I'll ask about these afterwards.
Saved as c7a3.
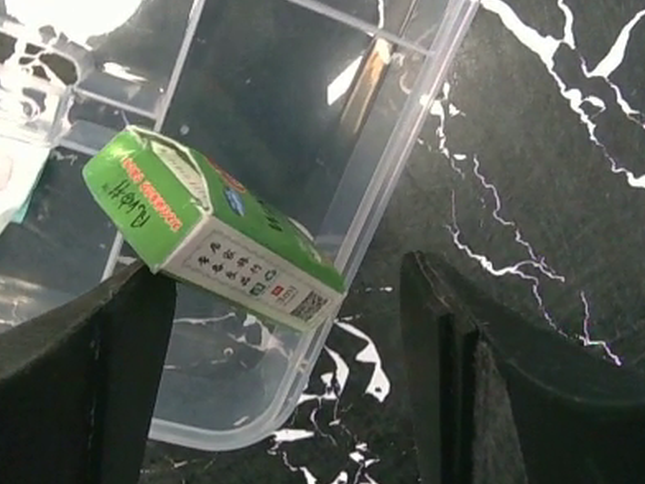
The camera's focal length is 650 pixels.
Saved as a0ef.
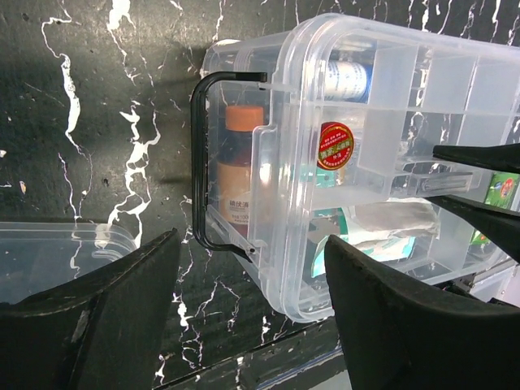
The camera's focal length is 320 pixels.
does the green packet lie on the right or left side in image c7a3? left
